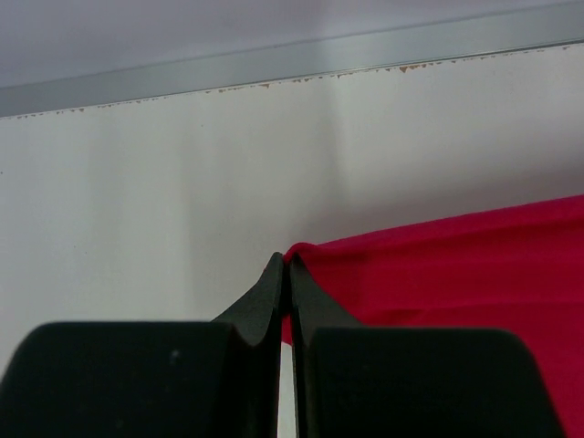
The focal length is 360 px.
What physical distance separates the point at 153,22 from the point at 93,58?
0.05m

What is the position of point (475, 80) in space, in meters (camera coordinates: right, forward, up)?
(0.094, 0.182, 0.072)

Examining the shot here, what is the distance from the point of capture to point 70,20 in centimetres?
17.3

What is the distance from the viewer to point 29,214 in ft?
0.68

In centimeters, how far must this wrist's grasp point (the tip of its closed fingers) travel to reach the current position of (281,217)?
4.4

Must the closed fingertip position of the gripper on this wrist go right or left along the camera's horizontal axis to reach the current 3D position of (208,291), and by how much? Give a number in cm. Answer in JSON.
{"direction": "left", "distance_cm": 4.1}

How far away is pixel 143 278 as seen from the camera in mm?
195

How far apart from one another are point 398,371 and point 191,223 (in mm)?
175

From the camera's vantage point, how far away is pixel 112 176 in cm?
20.2

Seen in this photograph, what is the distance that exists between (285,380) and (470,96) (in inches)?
6.79

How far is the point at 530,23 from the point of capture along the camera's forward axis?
0.19 meters

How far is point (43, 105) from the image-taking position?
0.22 meters

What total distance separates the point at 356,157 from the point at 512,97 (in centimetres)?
8.4

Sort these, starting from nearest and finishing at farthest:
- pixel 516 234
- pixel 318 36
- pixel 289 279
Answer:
pixel 289 279 → pixel 516 234 → pixel 318 36

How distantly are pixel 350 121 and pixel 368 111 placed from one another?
1.0 centimetres

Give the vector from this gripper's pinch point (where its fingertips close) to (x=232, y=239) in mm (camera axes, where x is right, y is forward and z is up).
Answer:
(-29, 41, 8)

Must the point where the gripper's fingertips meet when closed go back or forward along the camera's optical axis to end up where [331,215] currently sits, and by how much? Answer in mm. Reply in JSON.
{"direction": "forward", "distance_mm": 35}

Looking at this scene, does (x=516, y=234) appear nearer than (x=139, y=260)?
Yes

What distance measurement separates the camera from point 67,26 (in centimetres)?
17.7

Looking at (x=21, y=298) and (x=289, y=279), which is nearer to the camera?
(x=289, y=279)

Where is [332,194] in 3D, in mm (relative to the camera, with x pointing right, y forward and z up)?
(20, 185, 14)

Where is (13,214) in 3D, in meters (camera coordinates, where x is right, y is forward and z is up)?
(-0.165, 0.208, 0.004)

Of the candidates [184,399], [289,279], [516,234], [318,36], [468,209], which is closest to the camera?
[184,399]

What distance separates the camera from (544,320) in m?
0.16

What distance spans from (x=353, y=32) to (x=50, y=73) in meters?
0.18

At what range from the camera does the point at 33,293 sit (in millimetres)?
202

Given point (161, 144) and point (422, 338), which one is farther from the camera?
point (161, 144)
